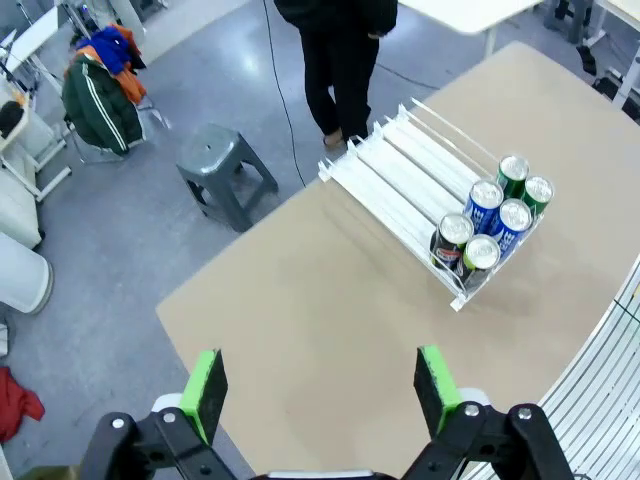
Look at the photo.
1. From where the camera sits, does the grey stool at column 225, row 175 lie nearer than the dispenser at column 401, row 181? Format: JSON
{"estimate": false}
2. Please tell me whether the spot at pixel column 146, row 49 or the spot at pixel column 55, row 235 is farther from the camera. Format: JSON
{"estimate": "spot at pixel column 146, row 49"}
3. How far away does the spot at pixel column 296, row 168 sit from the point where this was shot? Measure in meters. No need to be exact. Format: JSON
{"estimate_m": 1.9}
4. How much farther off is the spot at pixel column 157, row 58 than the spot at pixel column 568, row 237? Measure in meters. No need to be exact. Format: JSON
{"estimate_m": 2.1}
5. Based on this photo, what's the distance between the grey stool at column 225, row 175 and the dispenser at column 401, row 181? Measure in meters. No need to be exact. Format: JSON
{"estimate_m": 1.0}
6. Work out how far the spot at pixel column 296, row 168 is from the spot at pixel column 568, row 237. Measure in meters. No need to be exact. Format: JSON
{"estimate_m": 1.5}
